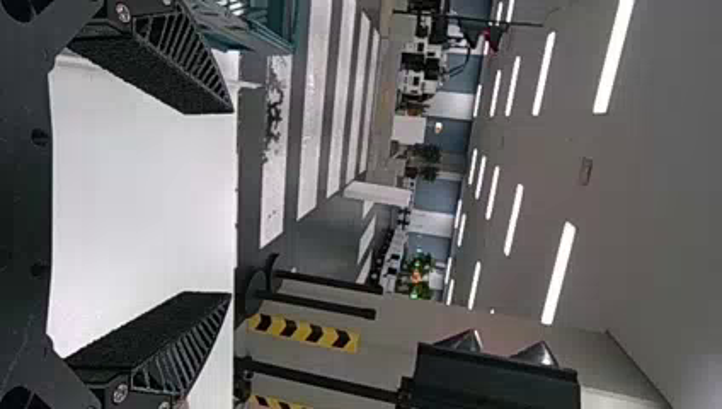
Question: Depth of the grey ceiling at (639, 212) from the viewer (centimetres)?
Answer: I'd say 275.4 centimetres.

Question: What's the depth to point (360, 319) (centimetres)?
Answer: Point (360, 319) sits about 280.5 centimetres away.

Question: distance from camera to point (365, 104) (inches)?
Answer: The camera is 224.3 inches from point (365, 104).

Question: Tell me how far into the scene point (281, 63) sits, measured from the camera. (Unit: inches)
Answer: 100.1 inches.

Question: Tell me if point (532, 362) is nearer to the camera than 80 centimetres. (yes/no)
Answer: no

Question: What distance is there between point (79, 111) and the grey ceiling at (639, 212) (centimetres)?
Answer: Around 337.2 centimetres.

